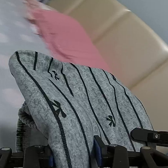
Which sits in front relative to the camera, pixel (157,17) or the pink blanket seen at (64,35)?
The pink blanket seen at (64,35).
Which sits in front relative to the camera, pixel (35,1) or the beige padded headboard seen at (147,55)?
The beige padded headboard seen at (147,55).
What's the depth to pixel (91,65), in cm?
Around 83.0cm.
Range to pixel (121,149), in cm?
Around 9.4cm.
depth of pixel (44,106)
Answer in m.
Around 0.120m.
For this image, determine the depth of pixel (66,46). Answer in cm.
Around 82.9cm.
